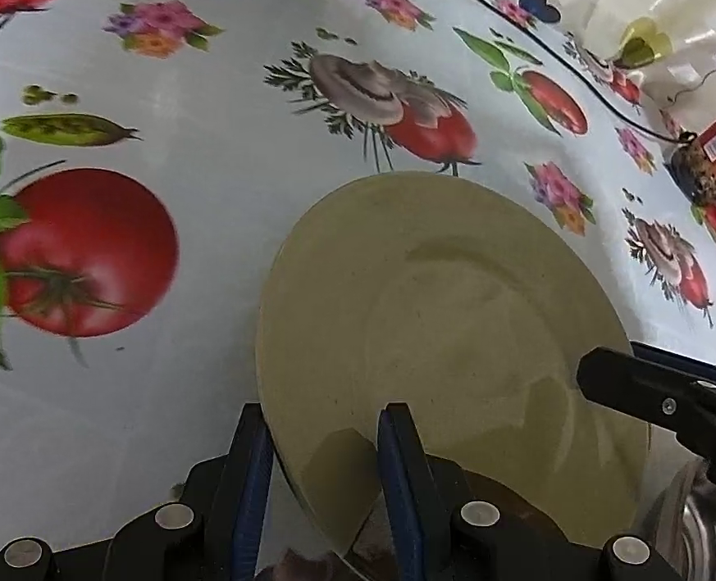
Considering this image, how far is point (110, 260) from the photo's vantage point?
0.512ft

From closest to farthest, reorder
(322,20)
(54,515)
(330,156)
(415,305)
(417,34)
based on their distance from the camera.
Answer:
(54,515)
(415,305)
(330,156)
(322,20)
(417,34)

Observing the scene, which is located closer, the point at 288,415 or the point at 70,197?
the point at 288,415

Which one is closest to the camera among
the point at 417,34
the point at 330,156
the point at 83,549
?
the point at 83,549

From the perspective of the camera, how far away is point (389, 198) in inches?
6.30

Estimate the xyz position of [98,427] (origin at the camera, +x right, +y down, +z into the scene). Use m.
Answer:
(-0.077, 0.041, 0.132)

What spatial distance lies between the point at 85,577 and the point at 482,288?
0.486 ft

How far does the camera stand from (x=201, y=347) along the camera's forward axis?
0.157 metres

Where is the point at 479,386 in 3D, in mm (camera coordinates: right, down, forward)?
(40, 31, 159)

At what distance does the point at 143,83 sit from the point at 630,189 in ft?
1.128

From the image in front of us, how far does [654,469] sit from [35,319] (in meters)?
0.287

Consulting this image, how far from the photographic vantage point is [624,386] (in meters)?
0.153

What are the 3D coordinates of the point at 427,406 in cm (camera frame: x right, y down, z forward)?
(2.1, 3.5, 14.8)

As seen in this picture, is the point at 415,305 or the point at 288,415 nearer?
the point at 288,415

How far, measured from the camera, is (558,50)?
0.426 meters

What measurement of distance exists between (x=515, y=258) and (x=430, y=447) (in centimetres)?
7.8

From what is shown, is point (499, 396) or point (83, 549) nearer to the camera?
point (83, 549)

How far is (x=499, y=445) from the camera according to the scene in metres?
0.152

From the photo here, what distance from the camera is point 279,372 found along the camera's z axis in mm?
119

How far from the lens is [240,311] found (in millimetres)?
169

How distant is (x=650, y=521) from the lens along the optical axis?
0.197 meters

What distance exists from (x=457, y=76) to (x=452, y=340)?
0.712 feet

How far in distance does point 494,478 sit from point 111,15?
0.880ft
